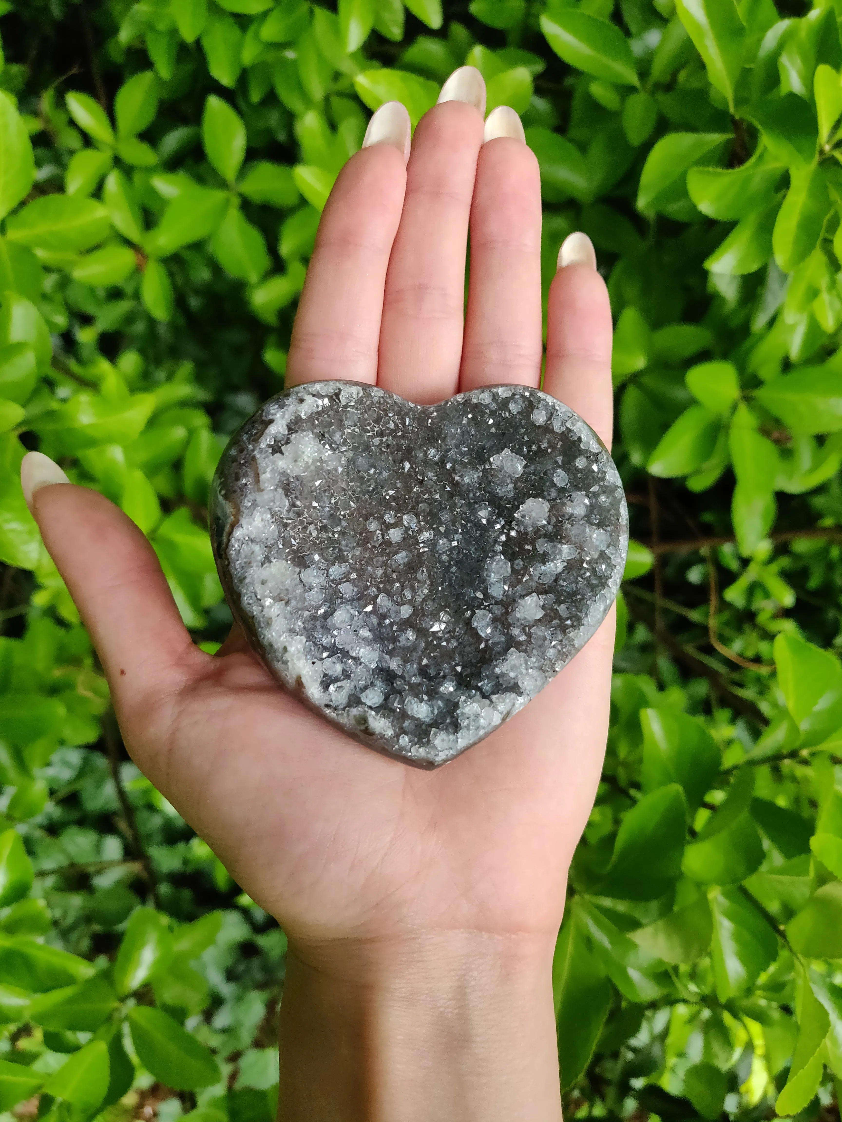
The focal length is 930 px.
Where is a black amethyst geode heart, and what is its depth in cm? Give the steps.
Pixel: (416, 553)
Edge pixels: (211, 536), (622, 567)
Apparent span = √((622 - 211)² + (567 - 536)²) = 412 px
Real span ≈ 8.3 cm
Depth = focal length × real span / apparent span = 930 × 8.3 / 412 = 18.7 cm
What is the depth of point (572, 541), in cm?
19.0
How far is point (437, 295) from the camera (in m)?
0.215
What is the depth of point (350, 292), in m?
0.205
